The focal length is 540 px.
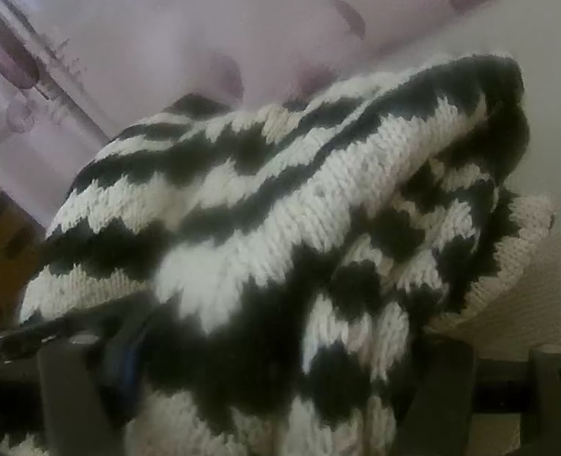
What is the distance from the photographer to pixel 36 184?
42.81 inches

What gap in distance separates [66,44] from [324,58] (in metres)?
0.399

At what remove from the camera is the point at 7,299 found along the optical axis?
1021 mm

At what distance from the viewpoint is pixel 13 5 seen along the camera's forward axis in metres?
0.720

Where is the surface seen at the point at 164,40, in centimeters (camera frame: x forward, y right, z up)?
(73.1, -16.6, 26.8)

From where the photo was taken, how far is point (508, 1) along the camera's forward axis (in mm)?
470

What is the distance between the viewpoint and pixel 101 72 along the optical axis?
771mm

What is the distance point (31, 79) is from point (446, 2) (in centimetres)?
68.1

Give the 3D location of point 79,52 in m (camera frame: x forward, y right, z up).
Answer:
(0.752, -0.306, 0.263)

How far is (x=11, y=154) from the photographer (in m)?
1.061

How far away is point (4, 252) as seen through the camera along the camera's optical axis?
1.046 meters

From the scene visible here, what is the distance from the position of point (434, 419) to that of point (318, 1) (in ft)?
1.938

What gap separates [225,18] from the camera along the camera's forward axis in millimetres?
673

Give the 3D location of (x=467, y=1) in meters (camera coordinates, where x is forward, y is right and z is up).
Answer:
(0.520, 0.205, 0.238)

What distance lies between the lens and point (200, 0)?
0.665m
